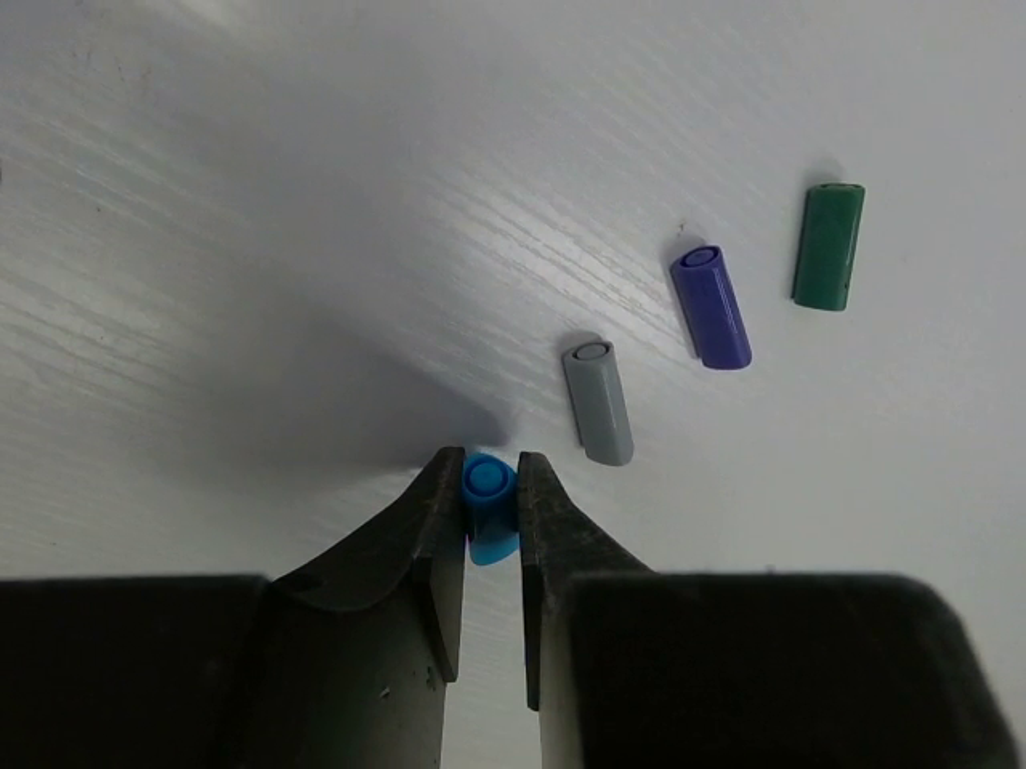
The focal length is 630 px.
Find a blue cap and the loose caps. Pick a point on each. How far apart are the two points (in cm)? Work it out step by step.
Blue cap: at (486, 475), depth ≈ 13.2 cm
Loose caps: at (710, 305), depth ≈ 14.8 cm
Gap in the image plane ≈ 6.5 cm
Depth gap = 14.8 − 13.2 = 1.6 cm
Total distance = √(gap in the image plane² + depth gap²) = √(6.5² + 1.6²) = 6.7 cm
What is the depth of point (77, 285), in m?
0.11
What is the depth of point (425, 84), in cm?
11.6
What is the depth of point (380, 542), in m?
0.09
